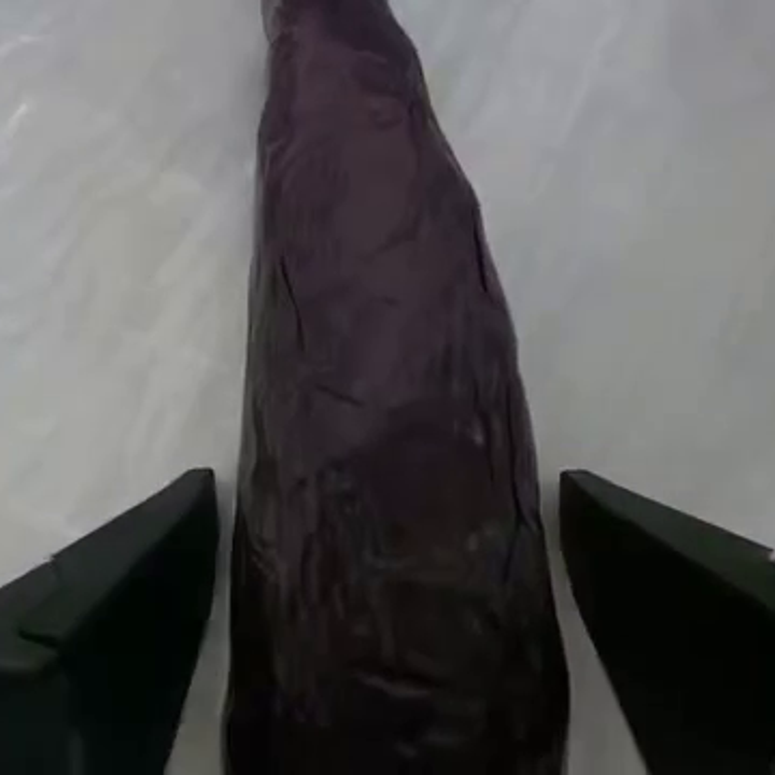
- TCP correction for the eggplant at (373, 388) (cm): 0.4 left, then 2.9 up
